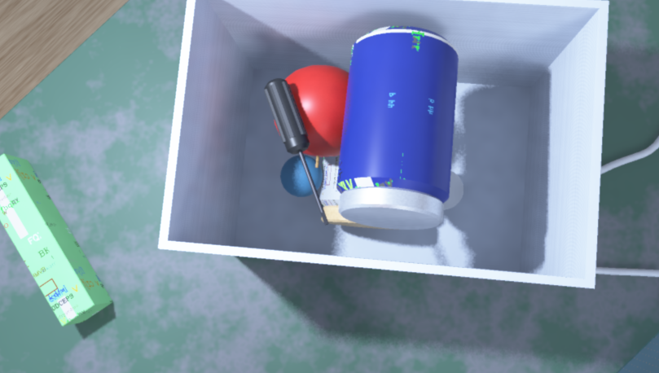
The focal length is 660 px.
Distance (the point at column 555, row 177, the screwdriver @ column 291, row 126) (inches) ... 8.8
Euclidean the point at column 49, row 116–the box @ column 45, row 241 (inches) ... 5.8
straight-line distance the ball @ column 298, row 177 to the jar @ column 398, row 129 (inches) ... 6.5
estimated depth of the box @ column 45, row 241 (inches) ... 25.7
more distant of the jar @ column 398, row 129 / the ball @ column 298, row 177 ... ball
